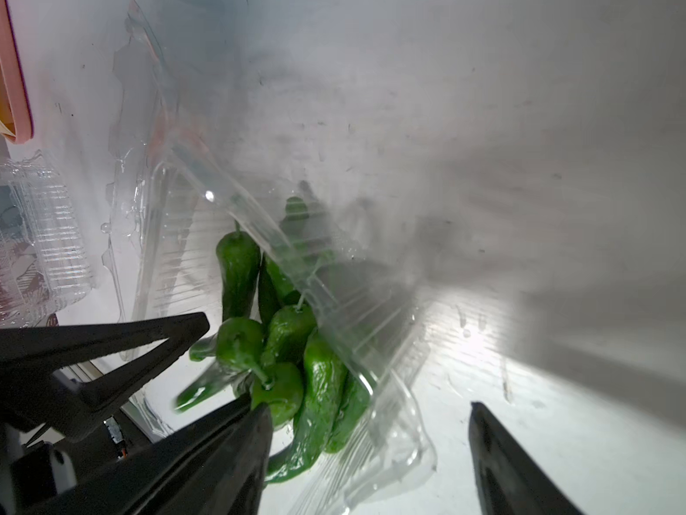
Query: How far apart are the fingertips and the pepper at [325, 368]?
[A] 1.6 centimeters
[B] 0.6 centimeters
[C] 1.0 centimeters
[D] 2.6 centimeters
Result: D
